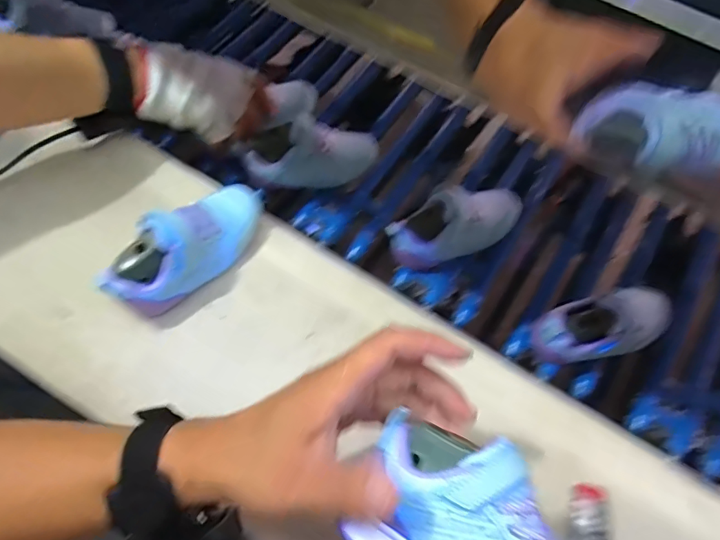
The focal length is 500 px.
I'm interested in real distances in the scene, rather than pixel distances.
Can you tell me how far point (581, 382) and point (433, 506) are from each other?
31.0 centimetres

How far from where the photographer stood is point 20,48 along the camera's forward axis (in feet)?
1.56

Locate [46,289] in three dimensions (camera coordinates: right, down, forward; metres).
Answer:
(-0.286, 0.018, 0.464)

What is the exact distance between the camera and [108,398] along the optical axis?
17.11 inches

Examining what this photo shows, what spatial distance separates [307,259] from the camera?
487mm

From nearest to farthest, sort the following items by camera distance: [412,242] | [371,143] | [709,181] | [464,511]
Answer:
1. [464,511]
2. [709,181]
3. [412,242]
4. [371,143]

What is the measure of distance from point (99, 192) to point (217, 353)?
22.3 cm

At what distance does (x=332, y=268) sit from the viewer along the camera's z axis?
0.49 m

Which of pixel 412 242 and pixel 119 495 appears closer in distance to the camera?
pixel 119 495

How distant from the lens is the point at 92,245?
19.49 inches

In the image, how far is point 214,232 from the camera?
1.493 ft

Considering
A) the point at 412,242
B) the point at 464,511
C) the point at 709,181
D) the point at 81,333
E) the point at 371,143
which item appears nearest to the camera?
the point at 464,511

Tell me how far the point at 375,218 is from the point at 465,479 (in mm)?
365

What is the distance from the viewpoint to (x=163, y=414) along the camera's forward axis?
315 mm

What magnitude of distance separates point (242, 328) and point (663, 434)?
0.42 meters

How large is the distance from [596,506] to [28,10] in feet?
2.73

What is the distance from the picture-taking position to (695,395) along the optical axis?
0.49 meters

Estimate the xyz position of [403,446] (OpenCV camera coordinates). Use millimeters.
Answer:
(25, 101, 285)

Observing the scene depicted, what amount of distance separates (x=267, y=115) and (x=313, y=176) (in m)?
0.10

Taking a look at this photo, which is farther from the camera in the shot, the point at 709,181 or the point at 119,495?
the point at 709,181

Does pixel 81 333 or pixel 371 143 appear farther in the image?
pixel 371 143

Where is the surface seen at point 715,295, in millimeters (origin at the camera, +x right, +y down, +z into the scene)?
(408, 29, 556)

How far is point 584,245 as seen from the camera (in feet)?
1.95
